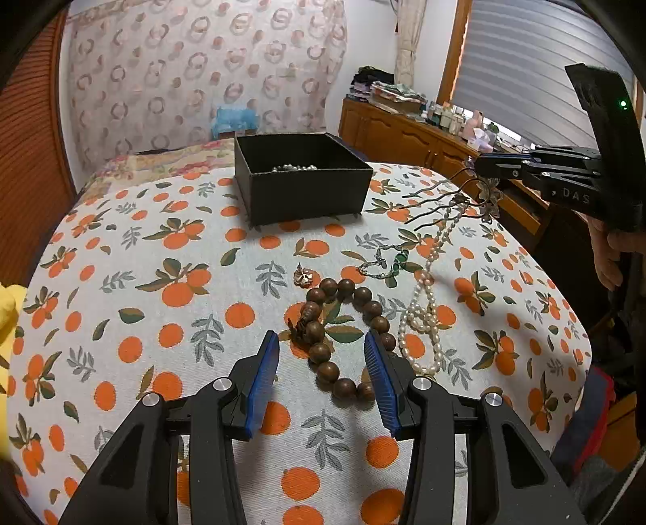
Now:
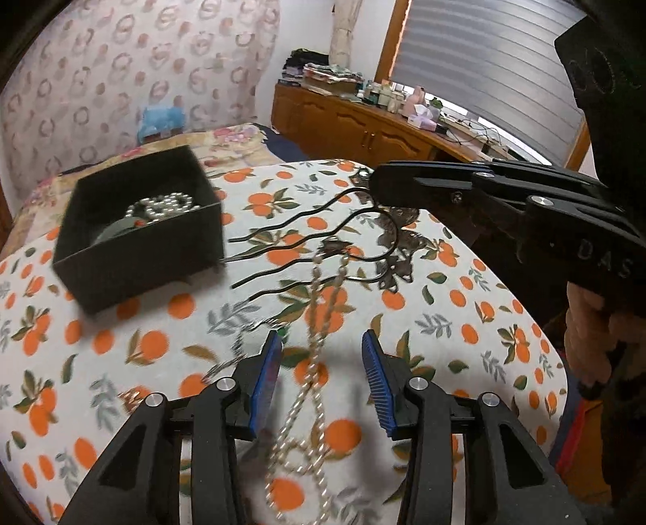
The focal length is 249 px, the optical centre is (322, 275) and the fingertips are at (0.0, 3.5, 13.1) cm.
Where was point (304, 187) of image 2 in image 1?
[401, 181]
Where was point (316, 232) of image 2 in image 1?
[414, 207]
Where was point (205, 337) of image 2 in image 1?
[349, 254]
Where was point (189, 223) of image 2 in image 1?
[340, 178]
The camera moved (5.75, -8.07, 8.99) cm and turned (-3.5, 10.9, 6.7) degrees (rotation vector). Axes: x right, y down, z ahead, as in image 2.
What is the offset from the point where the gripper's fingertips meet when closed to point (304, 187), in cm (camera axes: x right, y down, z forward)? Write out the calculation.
Same point in image 1: (401, 181)
Lens distortion: too large to triangulate
Depth ≈ 28.7 cm
Right of the camera ≈ -2.2 cm
Down from the camera ≈ -10.5 cm
From the fingertips = (right, down, depth) - fingertips = (-2.2, -10.5, 28.7) - (0.0, 3.5, 13.1) = (-2.2, -14.0, 15.6) cm
Between the fingers? no
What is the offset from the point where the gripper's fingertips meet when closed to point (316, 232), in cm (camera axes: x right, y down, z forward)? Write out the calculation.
Same point in image 1: (414, 207)
Lens distortion: too large to triangulate
Depth ≈ 23.5 cm
Right of the camera = (x - centre x) * depth / focal length = (316 - 322) * 23.5 / 249 = -0.6 cm
Down from the camera = (y - centre y) * depth / focal length = (232 - 275) * 23.5 / 249 = -4.1 cm
From the fingertips = (right, down, depth) - fingertips = (-0.6, -4.1, 23.5) - (0.0, 3.5, 13.1) = (-0.6, -7.6, 10.4) cm
Between the fingers? no
